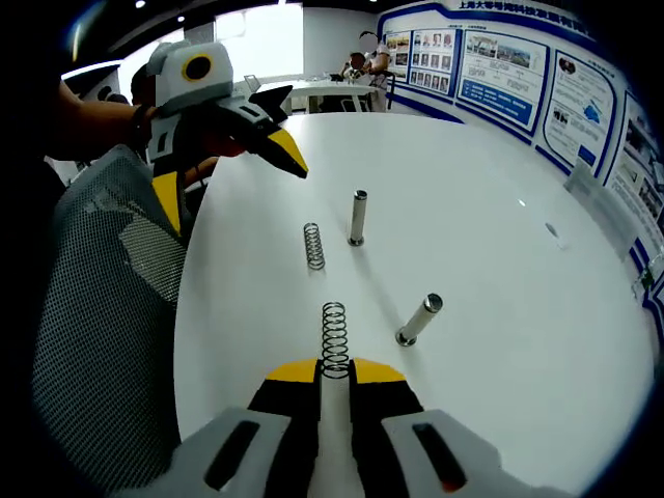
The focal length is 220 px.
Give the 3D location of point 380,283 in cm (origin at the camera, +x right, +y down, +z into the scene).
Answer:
(3.9, 2.4, 19.2)

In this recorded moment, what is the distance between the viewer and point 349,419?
118 millimetres

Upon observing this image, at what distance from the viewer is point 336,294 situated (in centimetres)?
18.5

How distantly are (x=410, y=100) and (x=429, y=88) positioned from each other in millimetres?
540

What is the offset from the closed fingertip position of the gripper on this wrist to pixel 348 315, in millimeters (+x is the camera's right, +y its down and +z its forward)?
(6, -14, 46)

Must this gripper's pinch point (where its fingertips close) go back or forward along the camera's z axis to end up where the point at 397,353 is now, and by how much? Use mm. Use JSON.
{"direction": "forward", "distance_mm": 25}

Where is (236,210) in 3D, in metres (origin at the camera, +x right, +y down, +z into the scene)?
(-0.131, -0.061, 0.262)

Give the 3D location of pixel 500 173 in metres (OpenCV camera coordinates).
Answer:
(0.408, -0.205, 0.401)

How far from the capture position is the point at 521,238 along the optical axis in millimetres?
245

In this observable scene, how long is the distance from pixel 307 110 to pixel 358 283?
4.266 m

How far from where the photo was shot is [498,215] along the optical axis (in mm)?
277

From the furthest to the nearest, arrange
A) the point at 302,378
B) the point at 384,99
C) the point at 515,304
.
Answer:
the point at 384,99 > the point at 515,304 > the point at 302,378

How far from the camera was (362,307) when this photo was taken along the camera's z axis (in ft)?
0.578

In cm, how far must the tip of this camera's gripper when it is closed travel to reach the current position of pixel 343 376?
2.5

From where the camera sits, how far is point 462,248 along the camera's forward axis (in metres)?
0.224

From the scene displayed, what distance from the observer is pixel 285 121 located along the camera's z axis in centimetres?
56.8

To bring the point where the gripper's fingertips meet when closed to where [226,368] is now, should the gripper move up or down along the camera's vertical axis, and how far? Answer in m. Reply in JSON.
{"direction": "down", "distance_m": 0.024}

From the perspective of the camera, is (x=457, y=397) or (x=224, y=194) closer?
(x=457, y=397)

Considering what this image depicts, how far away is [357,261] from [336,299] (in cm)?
4.6

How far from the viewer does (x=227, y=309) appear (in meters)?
0.170

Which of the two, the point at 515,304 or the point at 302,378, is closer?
the point at 302,378

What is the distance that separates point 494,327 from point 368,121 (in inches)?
24.61

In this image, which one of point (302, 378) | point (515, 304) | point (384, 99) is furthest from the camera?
point (384, 99)

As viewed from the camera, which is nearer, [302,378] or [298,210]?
[302,378]

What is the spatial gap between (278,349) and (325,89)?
2193 mm

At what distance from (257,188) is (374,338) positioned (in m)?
0.258

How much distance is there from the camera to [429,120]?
2.233ft
